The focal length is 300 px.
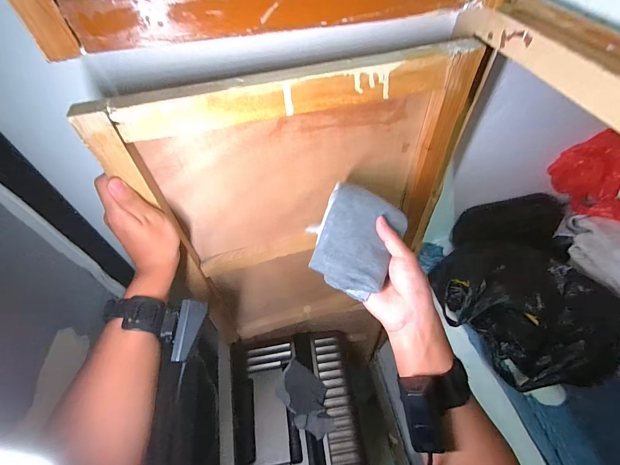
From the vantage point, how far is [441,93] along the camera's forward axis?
1.138 feet

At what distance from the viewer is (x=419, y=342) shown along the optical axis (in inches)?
12.85

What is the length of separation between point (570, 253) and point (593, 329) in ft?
0.583

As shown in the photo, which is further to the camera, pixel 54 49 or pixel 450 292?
pixel 450 292

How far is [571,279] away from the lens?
52.6 cm

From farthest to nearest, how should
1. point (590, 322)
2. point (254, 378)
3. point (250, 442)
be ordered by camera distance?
point (254, 378) > point (250, 442) > point (590, 322)

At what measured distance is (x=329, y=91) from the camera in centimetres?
30.7

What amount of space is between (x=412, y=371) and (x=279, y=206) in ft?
0.888

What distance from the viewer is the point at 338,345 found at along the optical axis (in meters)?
0.857

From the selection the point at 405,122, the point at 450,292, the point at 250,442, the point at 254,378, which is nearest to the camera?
the point at 405,122

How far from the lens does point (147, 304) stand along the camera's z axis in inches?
12.81

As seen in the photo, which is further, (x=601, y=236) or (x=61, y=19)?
(x=601, y=236)

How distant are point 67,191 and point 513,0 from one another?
59.3 centimetres

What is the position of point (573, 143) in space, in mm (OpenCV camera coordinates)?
(481, -163, 553)

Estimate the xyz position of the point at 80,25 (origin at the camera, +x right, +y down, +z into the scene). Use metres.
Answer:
(-0.179, -0.161, 0.237)

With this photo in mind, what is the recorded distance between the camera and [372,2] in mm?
268

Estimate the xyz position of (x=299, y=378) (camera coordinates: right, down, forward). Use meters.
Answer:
(-0.026, 0.373, 0.774)

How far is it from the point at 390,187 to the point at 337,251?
0.194 metres

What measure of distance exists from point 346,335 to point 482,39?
751mm

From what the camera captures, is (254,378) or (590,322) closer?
(590,322)

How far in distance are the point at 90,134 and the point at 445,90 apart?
0.366 metres

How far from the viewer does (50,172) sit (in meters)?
0.412

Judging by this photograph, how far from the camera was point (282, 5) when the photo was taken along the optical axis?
0.837ft
